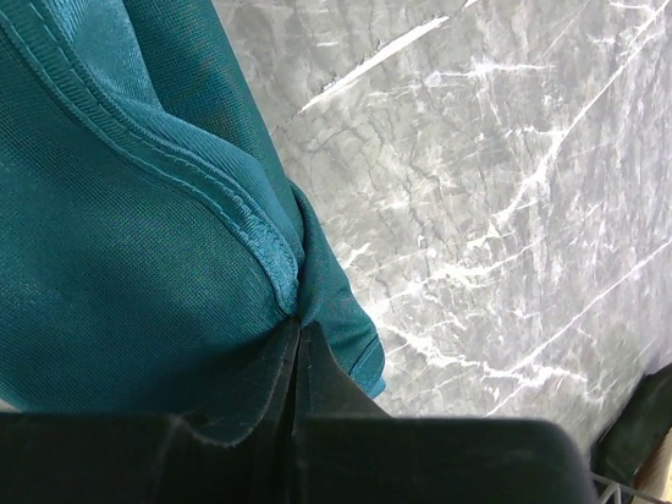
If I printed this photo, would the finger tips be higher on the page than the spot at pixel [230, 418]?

Yes.

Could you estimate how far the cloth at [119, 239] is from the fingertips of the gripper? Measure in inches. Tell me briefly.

Something like 2.6 in.

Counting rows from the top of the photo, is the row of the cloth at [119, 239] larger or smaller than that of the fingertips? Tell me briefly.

The row number is smaller for the cloth at [119, 239].

